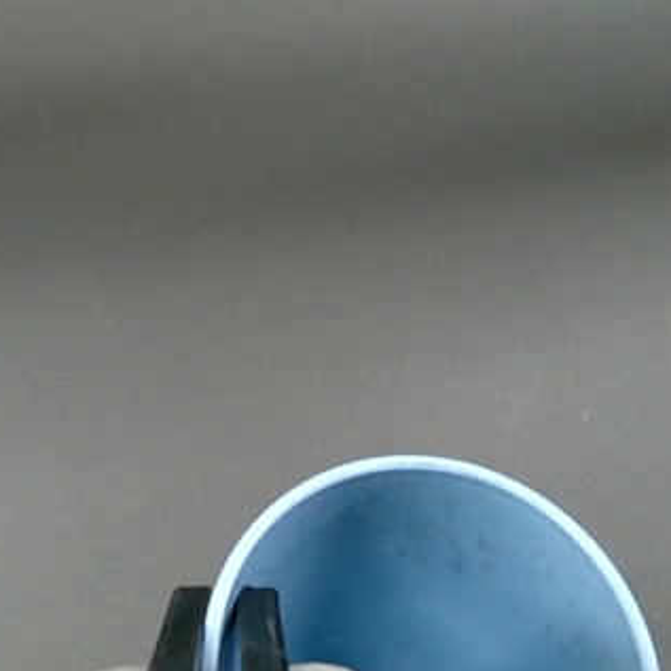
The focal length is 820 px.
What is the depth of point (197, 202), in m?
0.387
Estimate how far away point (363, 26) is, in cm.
43.7
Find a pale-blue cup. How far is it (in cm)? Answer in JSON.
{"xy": [424, 570], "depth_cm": 18.7}
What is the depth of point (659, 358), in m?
0.382
